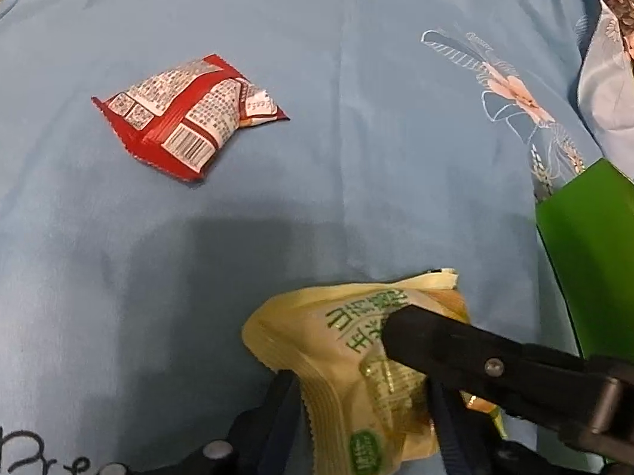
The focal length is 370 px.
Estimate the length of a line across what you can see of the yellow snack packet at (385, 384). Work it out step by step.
True size ≈ 6.7 cm
Endpoints: (339, 284), (419, 459)
Apparent size = √((419 - 339)² + (459 - 284)²) = 192 px
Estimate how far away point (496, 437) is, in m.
0.084
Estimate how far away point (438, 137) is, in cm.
22.2
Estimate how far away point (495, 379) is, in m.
0.087
